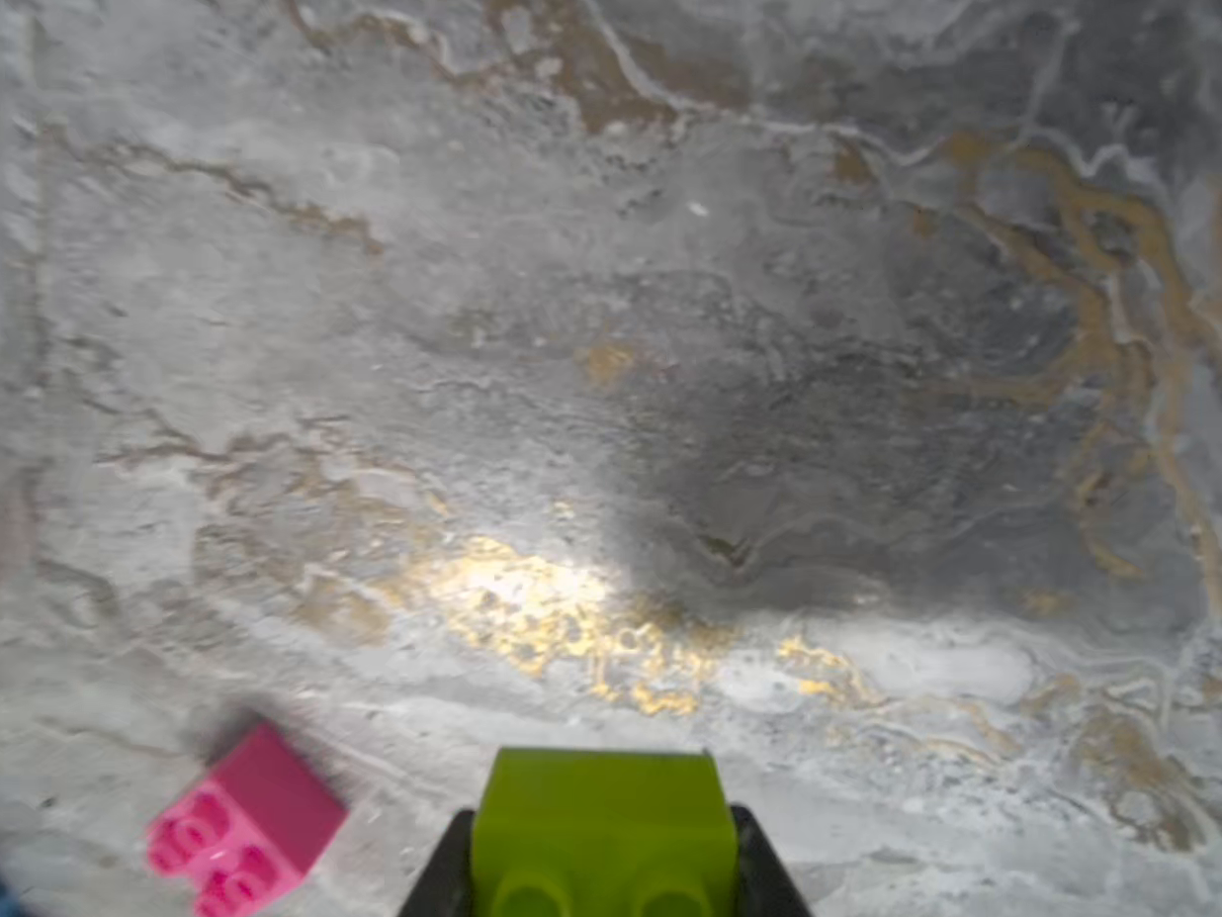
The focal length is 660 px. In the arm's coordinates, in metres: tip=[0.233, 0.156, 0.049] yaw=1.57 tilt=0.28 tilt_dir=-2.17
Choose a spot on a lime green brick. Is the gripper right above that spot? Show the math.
Lime green brick: at (602, 875)
Where the gripper would land: (612, 849)
Gap right in the image ≈ 0.003 m
Gap up in the image ≈ 0.011 m, after correcting for the viewing angle (in raw pixels, the point is below the landing spot)
Image right, in the arm's axes = (cos(yaw), sin(yaw)) = (cos(1.57), sin(1.57)) = (0.001, 1.000)
Image up, in the arm's axes = (-sin(yaw), cos(yaw)) = (-1.000, 0.001)
Move = gap right × image right + gap up × image up = 0.003 × (0.001, 1.000) + 0.011 × (-1.000, 0.001) = (-0.011, 0.003) m
New position = tip + move = (0.233, 0.156) + (-0.011, 0.003) = (0.222, 0.159) m
Length of the move = √((-0.011)² + 0.003²) = 0.011 m
Lined up (within 0.02 m)? 0.011 < 0.02, so yes
